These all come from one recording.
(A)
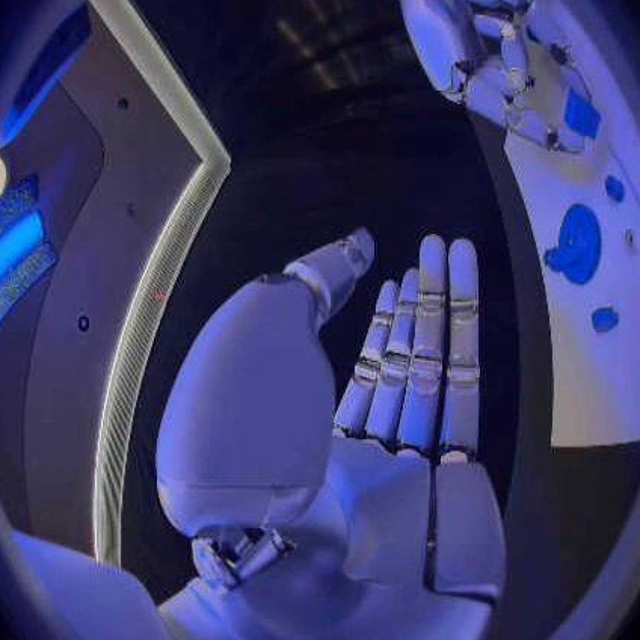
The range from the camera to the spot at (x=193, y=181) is 121.1 centimetres.
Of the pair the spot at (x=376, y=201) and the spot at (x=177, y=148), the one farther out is the spot at (x=177, y=148).
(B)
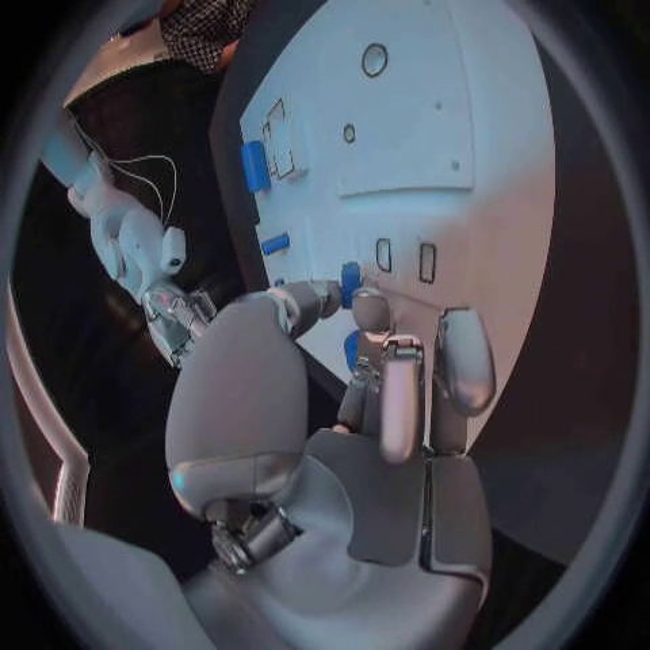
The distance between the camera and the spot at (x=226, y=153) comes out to 29.2 centimetres.
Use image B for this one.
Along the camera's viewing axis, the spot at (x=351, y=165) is 12.5 centimetres out.
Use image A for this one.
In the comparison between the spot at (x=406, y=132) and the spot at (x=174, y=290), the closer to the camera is the spot at (x=406, y=132).
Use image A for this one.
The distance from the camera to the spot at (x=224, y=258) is 100.9 centimetres.
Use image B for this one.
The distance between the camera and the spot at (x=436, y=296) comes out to 11.9 centimetres.
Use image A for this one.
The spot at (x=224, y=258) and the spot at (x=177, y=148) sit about 95.4 centimetres from each other.
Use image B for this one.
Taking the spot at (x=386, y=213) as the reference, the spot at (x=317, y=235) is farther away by 6.6 centimetres.
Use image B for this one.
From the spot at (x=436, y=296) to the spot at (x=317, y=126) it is 15.7 centimetres.
